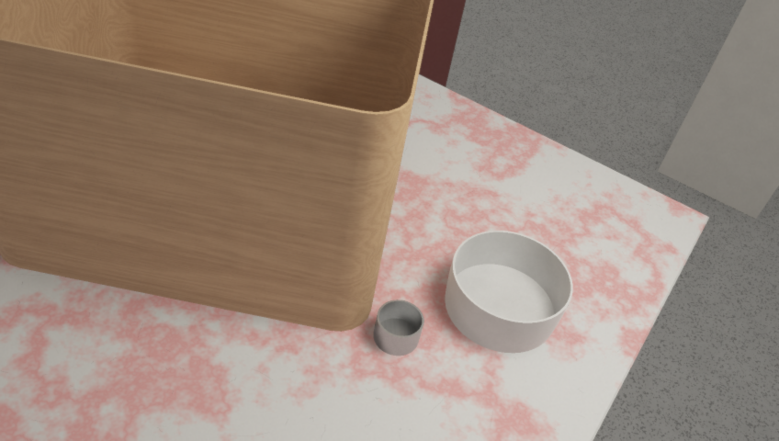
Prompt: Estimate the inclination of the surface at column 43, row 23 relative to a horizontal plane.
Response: Approx. 90°.

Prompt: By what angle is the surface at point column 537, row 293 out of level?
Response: Approx. 0°.

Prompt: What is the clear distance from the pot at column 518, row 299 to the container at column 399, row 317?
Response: Approx. 3.6 centimeters.

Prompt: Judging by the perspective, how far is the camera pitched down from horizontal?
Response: Approx. 43°.

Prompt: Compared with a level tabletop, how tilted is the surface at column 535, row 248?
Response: Approx. 89°.

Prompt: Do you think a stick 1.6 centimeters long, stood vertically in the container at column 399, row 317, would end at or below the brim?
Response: Yes.

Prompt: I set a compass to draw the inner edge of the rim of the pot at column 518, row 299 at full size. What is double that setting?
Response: Approx. 11.3 centimeters.

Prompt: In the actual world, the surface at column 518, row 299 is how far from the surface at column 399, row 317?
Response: Approx. 12.8 centimeters.

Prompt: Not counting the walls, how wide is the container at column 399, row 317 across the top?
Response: Approx. 4.0 centimeters.

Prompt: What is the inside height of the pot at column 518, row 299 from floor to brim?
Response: Approx. 4.6 centimeters.

